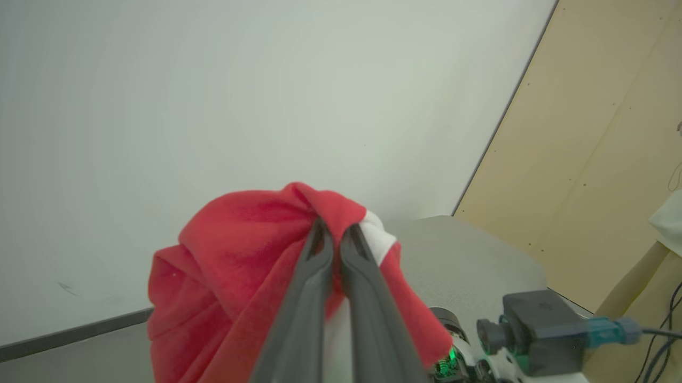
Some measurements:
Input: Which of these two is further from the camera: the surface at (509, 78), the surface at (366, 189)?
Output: That would be the surface at (509, 78).
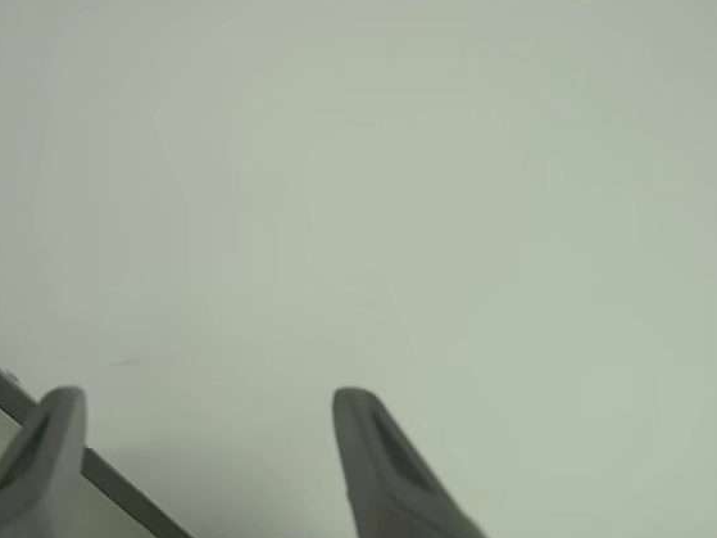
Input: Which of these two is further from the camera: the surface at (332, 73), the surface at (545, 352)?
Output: That would be the surface at (545, 352).
